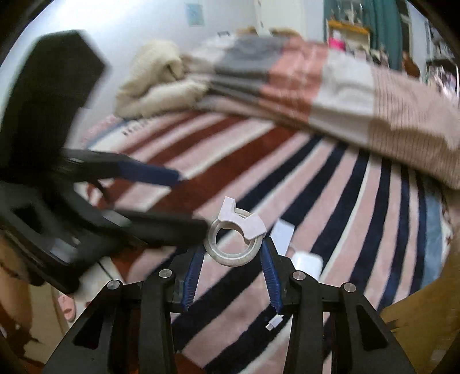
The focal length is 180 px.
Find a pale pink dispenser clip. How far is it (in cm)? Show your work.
Position in the image: (241, 221)
Opposite edges: (220, 264), (248, 212)
Size in pixels = √((248 - 220)² + (264 - 212)²) = 59 px
Actual size ≈ 3.9 cm
Distance from the camera = focal length · actual size / size in pixels = 180 · 3.9 / 59 = 11.9 cm
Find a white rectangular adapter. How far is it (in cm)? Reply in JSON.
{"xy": [283, 234], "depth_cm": 22.8}
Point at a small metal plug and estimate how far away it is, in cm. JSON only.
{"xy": [273, 322], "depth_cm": 16.0}
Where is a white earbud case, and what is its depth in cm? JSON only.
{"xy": [307, 263], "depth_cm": 19.4}
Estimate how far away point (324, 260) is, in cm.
20.5
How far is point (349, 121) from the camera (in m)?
0.33
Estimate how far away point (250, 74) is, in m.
0.45
